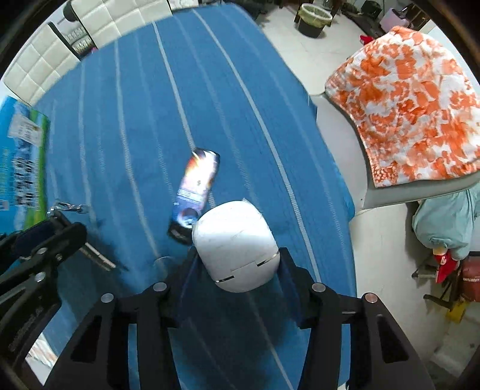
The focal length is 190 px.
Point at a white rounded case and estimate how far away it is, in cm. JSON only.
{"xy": [235, 246], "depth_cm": 10.0}
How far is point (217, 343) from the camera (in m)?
0.15
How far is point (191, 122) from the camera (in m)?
0.16
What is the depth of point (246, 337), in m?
0.15
